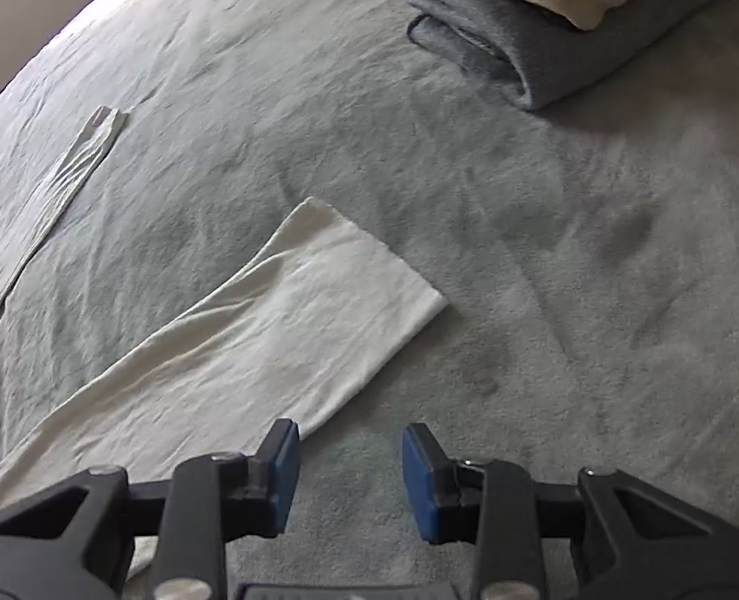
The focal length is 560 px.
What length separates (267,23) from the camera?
42.8 centimetres

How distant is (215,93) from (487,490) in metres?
0.384

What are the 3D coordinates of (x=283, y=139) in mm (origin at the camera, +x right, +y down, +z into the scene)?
(-47, -88, 298)

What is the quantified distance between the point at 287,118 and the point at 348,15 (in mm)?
108

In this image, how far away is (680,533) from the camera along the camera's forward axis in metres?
0.068

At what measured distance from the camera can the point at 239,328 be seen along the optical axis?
9.45 inches

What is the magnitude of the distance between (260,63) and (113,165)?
15.5cm

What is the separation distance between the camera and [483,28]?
228mm

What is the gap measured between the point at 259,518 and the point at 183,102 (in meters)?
0.401

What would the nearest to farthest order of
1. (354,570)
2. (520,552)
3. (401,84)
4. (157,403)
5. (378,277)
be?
(520,552) < (354,570) < (378,277) < (157,403) < (401,84)

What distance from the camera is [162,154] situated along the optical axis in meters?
0.378

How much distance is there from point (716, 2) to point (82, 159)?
0.522 metres

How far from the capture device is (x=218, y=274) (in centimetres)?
26.9

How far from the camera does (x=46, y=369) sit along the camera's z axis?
309 millimetres

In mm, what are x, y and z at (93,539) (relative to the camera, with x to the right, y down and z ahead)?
(-37, 33, 64)

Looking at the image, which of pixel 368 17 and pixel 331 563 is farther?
pixel 368 17

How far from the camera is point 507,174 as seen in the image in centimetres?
21.1

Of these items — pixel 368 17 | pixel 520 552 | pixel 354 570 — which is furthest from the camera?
pixel 368 17

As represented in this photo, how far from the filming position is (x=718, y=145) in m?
0.169

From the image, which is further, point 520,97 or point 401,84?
point 401,84

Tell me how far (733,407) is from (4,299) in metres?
0.491

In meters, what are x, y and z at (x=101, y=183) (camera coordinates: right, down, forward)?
(-0.222, -0.097, 0.421)

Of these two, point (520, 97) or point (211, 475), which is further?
point (520, 97)
